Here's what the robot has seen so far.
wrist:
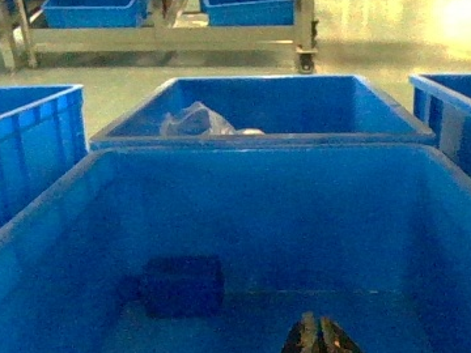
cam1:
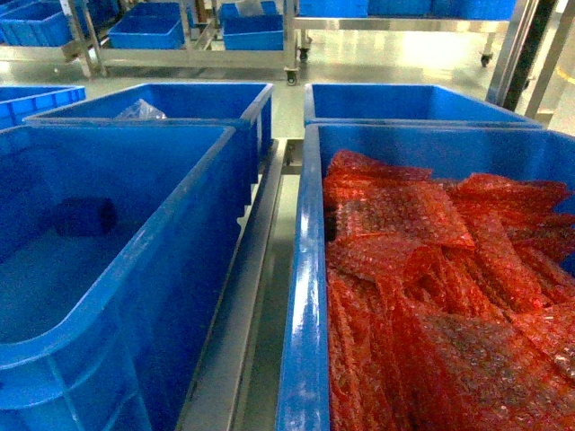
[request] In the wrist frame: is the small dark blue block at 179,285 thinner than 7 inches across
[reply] yes
